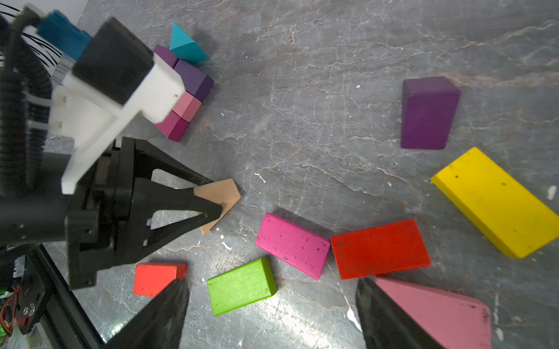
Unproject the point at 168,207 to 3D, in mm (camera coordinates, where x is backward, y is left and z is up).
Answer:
(-147, 81, -22)

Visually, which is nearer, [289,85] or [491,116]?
[491,116]

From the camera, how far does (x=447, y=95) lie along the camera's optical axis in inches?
5.61

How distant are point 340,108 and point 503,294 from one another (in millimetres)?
164

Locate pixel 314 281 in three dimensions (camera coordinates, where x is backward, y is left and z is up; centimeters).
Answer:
(-17.5, -2.9, -8.3)

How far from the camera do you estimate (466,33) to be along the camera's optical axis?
171 millimetres

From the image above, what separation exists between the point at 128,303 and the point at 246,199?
0.619 feet

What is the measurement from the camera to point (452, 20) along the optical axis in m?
0.18

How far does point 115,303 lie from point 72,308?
83mm

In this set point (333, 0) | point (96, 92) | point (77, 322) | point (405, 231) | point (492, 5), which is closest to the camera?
point (96, 92)

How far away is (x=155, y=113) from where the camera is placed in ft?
0.39

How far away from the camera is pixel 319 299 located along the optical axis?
17.1 centimetres

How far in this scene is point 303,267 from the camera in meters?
0.17

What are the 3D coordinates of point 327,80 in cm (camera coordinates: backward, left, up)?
(-20.5, -4.7, 8.8)

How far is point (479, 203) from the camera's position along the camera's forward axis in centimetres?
13.7

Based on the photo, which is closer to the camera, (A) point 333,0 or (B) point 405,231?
(B) point 405,231

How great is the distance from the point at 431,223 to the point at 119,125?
0.21 metres

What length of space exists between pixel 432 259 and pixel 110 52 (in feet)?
0.75

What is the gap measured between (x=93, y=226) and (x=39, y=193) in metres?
0.04

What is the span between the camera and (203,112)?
25.4cm

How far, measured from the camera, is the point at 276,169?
0.21m

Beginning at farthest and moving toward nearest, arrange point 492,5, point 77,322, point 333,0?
point 77,322, point 333,0, point 492,5

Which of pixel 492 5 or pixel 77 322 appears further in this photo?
pixel 77 322
